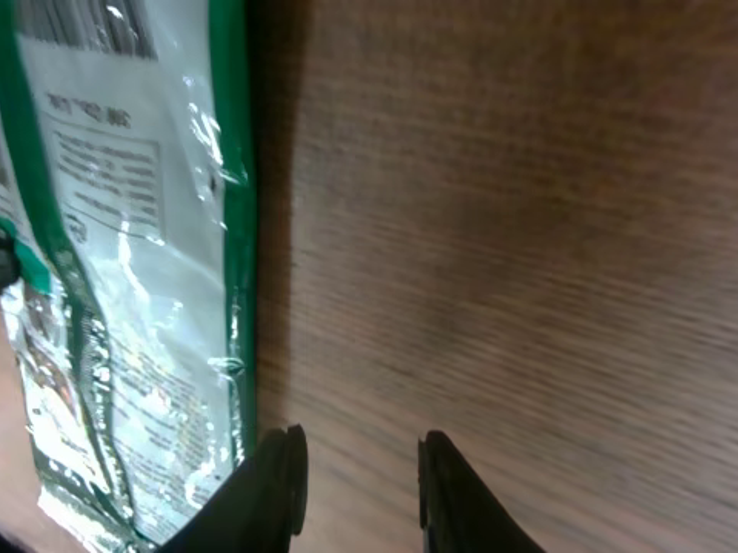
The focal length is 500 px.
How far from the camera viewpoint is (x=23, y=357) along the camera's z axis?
207mm

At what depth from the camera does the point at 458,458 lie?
0.081 meters

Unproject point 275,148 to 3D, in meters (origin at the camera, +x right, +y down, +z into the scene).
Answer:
(-0.019, -0.027, 0.103)

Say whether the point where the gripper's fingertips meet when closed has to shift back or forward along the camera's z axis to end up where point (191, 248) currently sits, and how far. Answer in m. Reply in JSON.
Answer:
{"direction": "forward", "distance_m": 0.022}

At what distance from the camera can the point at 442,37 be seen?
7.8cm

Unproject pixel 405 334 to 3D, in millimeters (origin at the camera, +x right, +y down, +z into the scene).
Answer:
(8, 12, 108)

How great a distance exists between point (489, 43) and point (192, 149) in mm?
63

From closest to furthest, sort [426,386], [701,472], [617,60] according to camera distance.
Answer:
[617,60]
[701,472]
[426,386]

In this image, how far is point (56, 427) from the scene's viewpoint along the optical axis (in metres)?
0.218

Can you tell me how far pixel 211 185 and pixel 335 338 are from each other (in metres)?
0.045

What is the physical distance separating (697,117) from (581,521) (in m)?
0.083

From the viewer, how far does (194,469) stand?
0.163 metres

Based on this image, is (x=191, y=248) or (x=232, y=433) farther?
(x=232, y=433)

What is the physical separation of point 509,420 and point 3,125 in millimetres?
148

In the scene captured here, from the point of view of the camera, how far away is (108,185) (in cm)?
12.0

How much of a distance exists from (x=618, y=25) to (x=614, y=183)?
22mm

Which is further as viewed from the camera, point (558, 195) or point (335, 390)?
point (335, 390)

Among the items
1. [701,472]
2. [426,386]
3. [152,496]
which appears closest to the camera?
[701,472]

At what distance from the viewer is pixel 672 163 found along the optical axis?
71mm

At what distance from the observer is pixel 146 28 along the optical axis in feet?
0.308

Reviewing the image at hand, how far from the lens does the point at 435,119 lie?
0.084 meters

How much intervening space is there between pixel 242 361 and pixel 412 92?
0.082 m

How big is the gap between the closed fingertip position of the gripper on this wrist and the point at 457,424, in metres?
0.029

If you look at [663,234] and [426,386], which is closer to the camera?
[663,234]

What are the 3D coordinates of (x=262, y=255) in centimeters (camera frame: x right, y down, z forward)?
(-2.6, -0.5, 11.9)

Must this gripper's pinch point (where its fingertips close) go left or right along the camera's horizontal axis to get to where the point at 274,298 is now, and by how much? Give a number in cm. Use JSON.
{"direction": "left", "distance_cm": 2.0}

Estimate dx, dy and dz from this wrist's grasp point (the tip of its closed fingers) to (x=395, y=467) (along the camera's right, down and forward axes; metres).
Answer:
(0.011, 0.015, 0.033)
